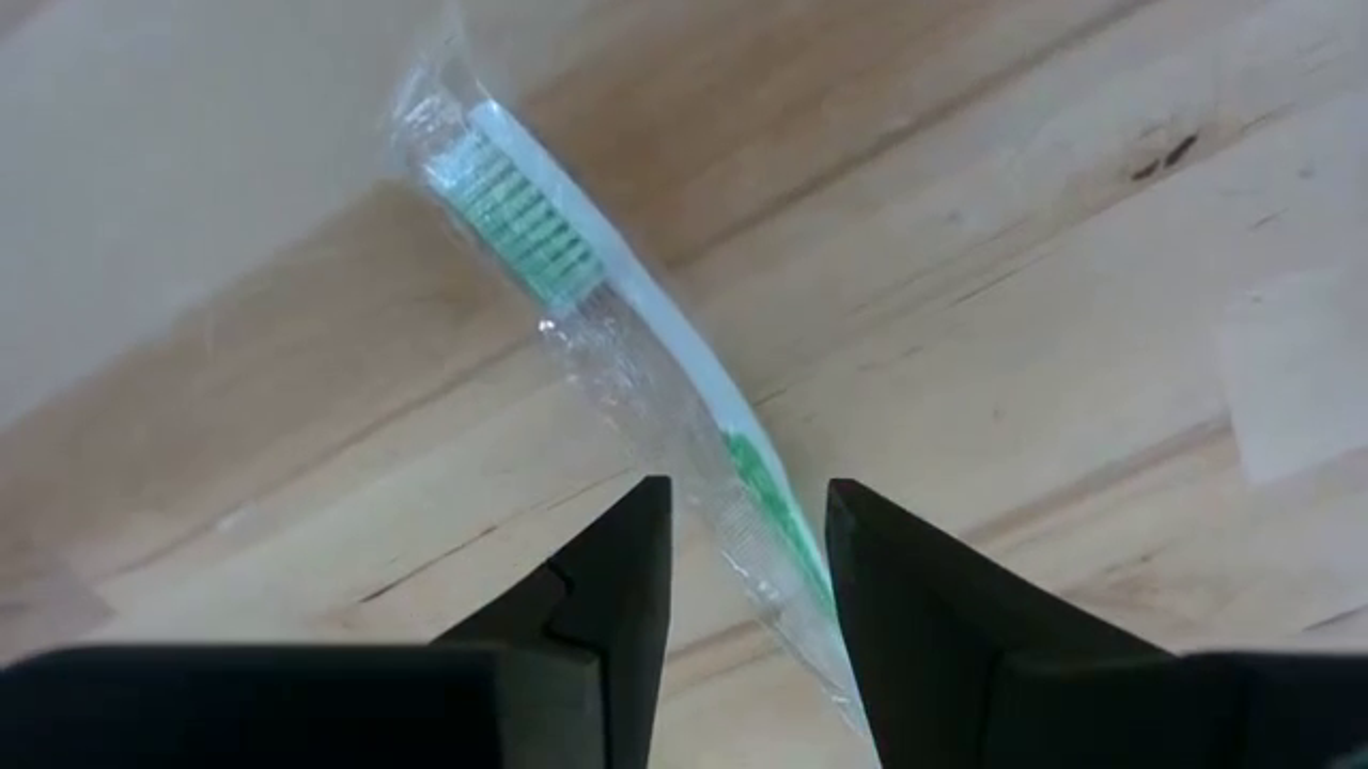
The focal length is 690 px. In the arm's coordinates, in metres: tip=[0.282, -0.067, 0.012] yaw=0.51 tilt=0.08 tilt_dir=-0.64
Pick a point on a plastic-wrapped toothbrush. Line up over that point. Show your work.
Plastic-wrapped toothbrush: at (638, 359)
Going straight down, the gripper lands at: (736, 437)
Offset right in the image ≈ -0.018 m
Offset up in the image ≈ 0.016 m
Image right, in the arm's axes = (cos(yaw), sin(yaw)) = (cos(0.51), sin(0.51)) = (0.873, 0.488)
Image up, in the arm's axes = (-sin(yaw), cos(yaw)) = (-0.488, 0.873)
Move = offset right × image right + offset up × image up = -0.018 × (0.873, 0.488) + 0.016 × (-0.488, 0.873) = (-0.024, 0.005) m
Target = tip + move = (0.282, -0.067) + (-0.024, 0.005) = (0.258, -0.062) m
Distance to move = √((-0.024)² + 0.005²) = 0.025 m
Lined up already (within 0.02 m)? 0.025 ≥ 0.02, so no
